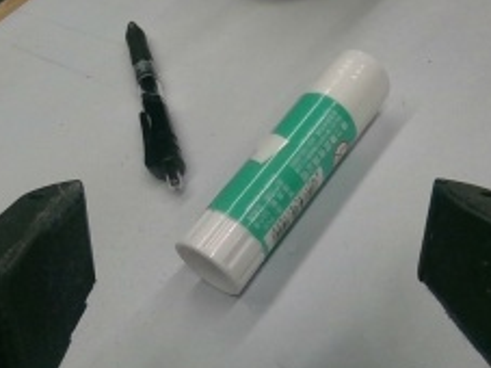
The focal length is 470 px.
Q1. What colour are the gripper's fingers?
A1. The gripper's fingers are black.

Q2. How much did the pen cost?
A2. Can't tell from the photo.

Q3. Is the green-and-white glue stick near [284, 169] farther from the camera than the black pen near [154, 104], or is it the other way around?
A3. the black pen

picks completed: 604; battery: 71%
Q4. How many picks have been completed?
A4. 604 picks

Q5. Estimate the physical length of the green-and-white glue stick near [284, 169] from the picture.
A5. 9.8 cm

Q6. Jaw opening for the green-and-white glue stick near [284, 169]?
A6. 2.5 cm

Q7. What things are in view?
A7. A pen and a glue stick lie on a table, between two dark gripper fingers.

